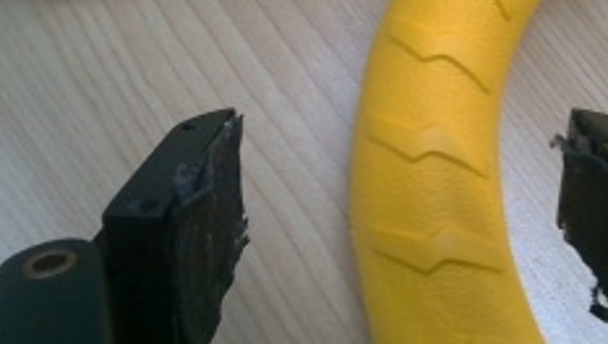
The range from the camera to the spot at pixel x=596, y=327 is 6.5 inches.
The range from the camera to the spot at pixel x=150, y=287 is 2.9 inches.
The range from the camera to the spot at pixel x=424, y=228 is 5.3 inches.
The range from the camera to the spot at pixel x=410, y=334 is 5.3 inches.
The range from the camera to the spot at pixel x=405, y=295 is 5.3 inches.
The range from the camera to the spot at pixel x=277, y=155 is 7.2 inches.
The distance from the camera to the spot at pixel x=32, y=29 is 7.9 inches.
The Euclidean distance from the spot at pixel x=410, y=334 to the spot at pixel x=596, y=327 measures 2.8 inches.
